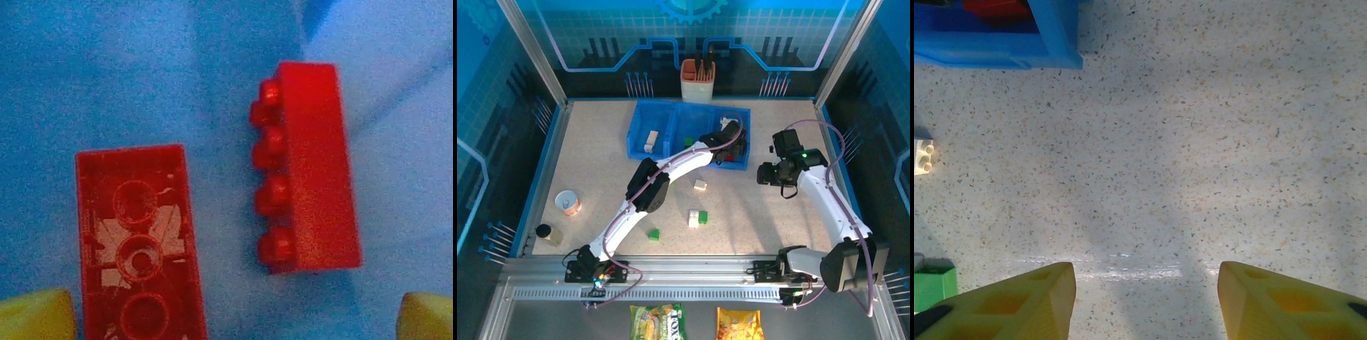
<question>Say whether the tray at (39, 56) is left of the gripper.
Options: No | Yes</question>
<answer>Yes</answer>
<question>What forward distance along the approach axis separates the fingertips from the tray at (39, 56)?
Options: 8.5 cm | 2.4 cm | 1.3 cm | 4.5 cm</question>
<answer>8.5 cm</answer>
